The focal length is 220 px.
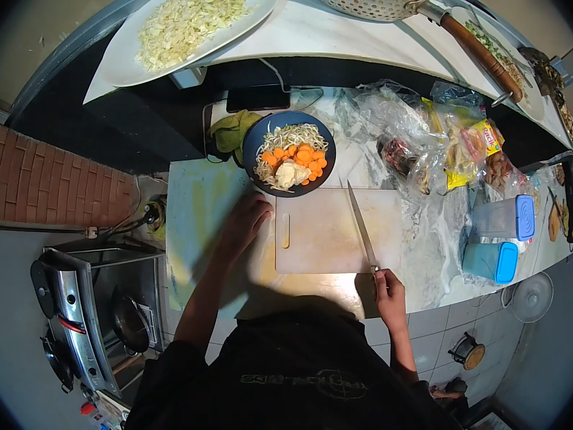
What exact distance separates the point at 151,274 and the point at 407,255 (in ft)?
4.808

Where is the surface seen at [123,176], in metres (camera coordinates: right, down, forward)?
(-1.113, -0.259, 1.194)

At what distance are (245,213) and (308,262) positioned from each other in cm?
17.3

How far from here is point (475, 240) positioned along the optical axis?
1.531 feet

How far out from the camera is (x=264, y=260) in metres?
0.495

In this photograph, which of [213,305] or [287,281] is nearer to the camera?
[213,305]

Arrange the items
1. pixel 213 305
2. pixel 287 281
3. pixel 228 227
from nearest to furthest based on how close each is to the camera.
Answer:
pixel 213 305, pixel 228 227, pixel 287 281

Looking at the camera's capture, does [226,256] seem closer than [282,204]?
Yes

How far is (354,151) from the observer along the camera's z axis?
497mm

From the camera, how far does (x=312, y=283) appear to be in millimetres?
481

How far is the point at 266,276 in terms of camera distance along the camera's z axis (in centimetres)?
49.3

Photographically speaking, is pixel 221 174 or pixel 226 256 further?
pixel 221 174

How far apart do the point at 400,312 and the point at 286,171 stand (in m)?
0.361

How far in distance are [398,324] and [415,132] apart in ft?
1.420

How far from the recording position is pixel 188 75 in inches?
11.83

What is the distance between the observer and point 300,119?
0.470 m

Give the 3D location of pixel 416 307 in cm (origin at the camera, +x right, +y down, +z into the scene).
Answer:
(33.7, 24.0, 46.6)

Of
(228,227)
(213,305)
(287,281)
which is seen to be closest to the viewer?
(213,305)

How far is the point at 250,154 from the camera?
475 millimetres

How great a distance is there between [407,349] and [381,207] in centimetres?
31.9

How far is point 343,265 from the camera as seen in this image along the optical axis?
1.549ft

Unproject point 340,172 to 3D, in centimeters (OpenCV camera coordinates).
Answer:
(12.6, -9.8, 49.5)

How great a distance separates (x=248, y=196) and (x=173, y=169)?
23.8 centimetres
